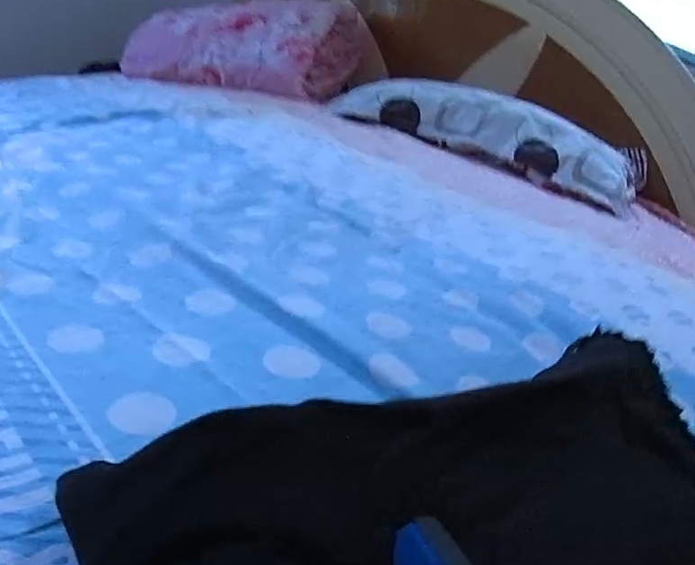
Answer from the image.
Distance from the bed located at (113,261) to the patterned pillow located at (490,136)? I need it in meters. 0.778 meters
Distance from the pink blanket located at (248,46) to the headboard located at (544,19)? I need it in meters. 0.704 meters
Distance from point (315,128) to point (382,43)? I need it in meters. 0.702 meters
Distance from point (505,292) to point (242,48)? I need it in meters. 1.005 meters
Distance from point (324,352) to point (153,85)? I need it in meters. 1.018 meters
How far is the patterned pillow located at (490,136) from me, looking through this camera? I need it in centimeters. 95.4 centimeters
